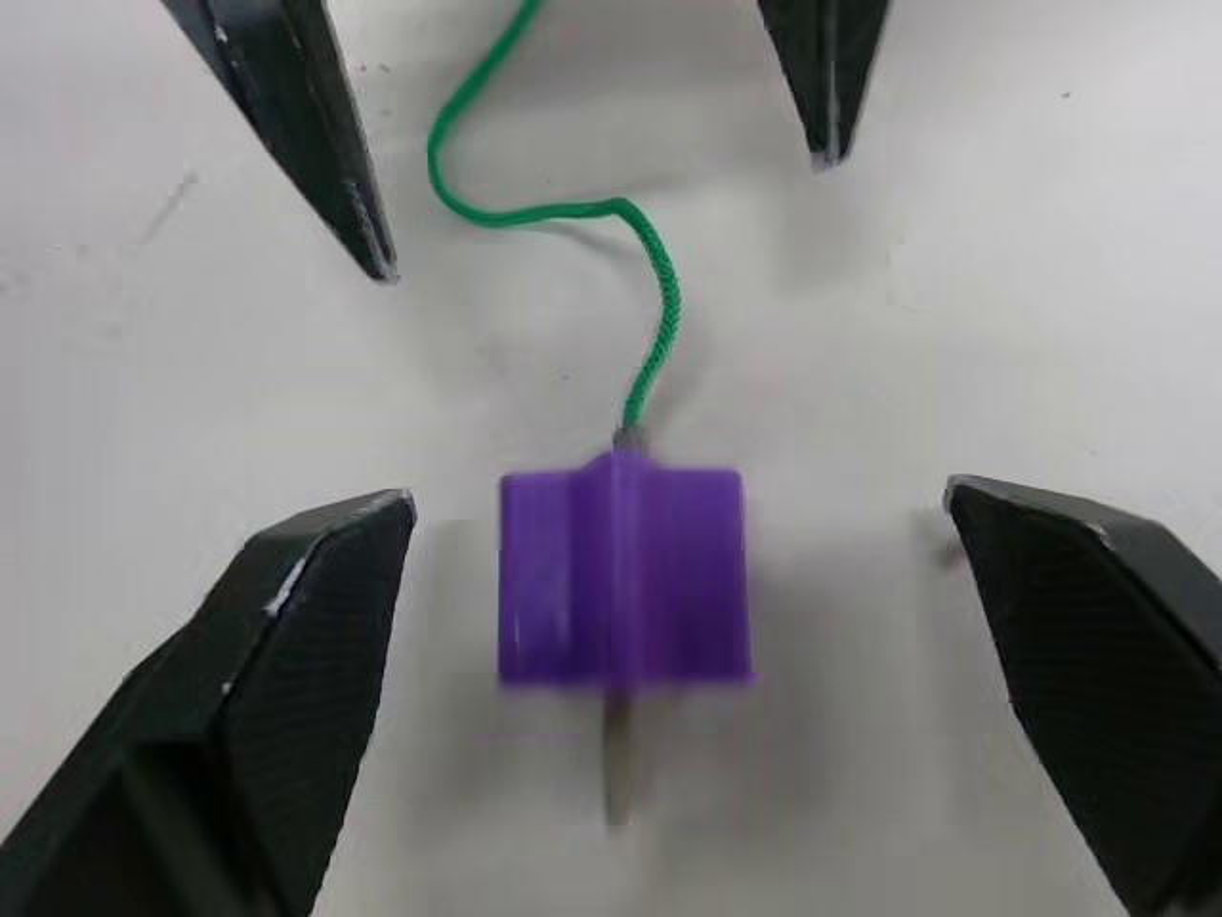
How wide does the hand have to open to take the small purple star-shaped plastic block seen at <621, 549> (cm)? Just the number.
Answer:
3.0
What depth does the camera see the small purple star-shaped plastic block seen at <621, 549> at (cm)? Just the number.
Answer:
8.7
